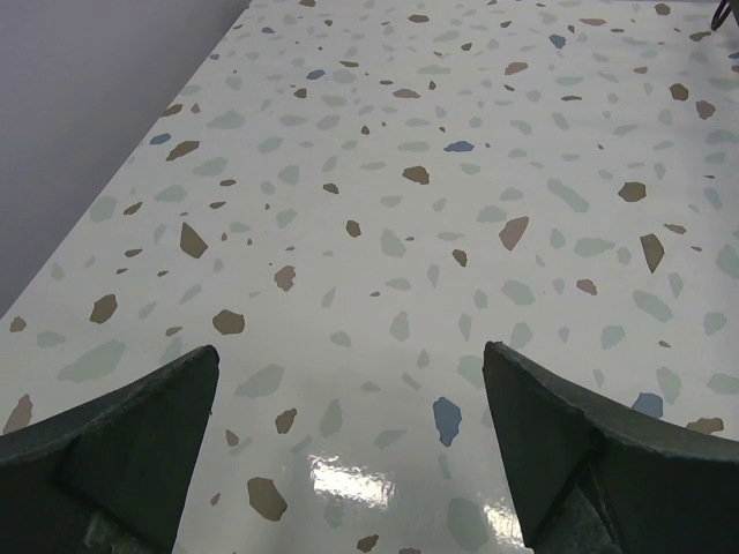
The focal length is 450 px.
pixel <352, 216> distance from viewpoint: 276 mm
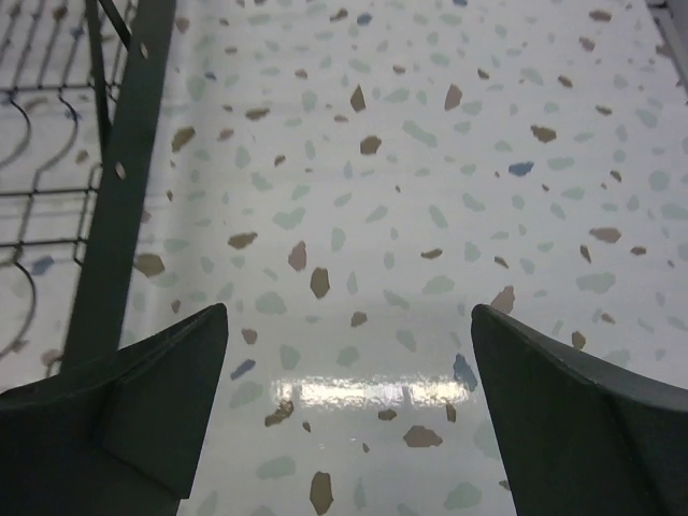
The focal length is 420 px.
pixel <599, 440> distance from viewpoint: 73 mm
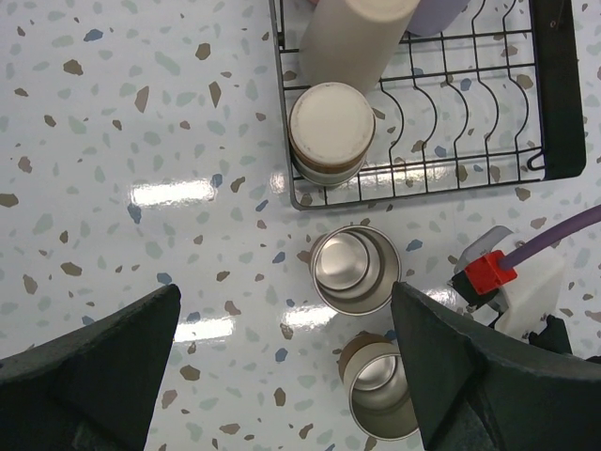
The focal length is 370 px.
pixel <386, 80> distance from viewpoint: 392 mm
